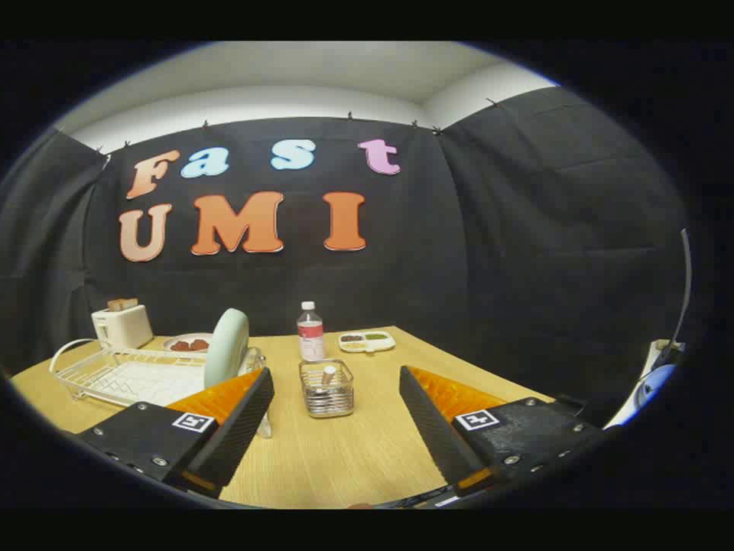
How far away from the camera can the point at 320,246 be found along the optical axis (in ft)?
2.78

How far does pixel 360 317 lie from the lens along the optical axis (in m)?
0.89

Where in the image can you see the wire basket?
[327, 390]

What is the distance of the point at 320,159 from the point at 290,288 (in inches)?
22.53

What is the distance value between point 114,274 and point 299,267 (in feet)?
2.60

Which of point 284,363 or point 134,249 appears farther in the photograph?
point 134,249

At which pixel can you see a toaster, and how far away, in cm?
(122, 324), 42.3 cm

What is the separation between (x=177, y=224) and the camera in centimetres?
70.2

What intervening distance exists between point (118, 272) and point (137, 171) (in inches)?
20.56

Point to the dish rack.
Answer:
(125,374)

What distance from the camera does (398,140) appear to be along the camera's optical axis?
0.95 meters

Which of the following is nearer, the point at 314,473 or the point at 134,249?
the point at 314,473

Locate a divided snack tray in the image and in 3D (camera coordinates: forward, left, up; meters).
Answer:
(367, 341), at (0.691, -0.005, -0.215)

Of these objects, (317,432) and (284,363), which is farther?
(284,363)

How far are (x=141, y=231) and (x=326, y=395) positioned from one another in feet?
3.15

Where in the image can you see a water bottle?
(310, 330)

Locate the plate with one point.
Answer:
[227, 347]

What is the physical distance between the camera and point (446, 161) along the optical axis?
3.309 ft

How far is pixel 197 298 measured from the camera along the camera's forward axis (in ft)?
2.38

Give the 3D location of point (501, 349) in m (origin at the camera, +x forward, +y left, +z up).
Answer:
(0.841, -0.538, -0.317)

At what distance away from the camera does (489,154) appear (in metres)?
0.81

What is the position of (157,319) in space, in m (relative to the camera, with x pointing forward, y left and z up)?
(0.675, 0.767, -0.183)

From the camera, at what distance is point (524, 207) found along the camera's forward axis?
738 millimetres
